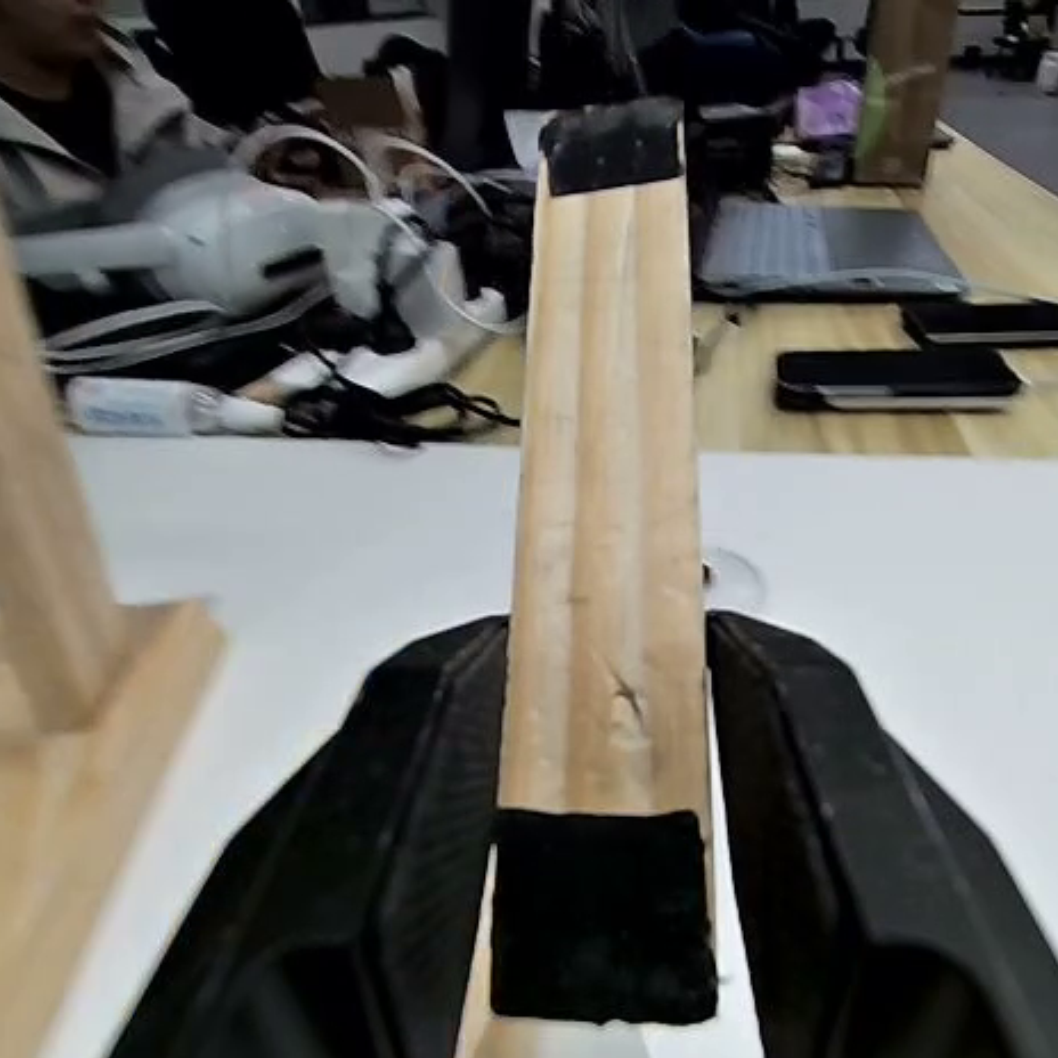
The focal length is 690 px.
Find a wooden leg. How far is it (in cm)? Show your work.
Position in the image: (605, 457)
Endpoints: (516, 563), (701, 563)
Apparent span = 701 − 516 = 185 px
Actual span ≈ 2.9 cm
Distance from the camera = focal length × actual span ÷ apparent span = 690 × 2.9 ÷ 185 = 10.8 cm
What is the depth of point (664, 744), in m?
0.094
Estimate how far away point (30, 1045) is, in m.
0.183
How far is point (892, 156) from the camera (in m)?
1.036
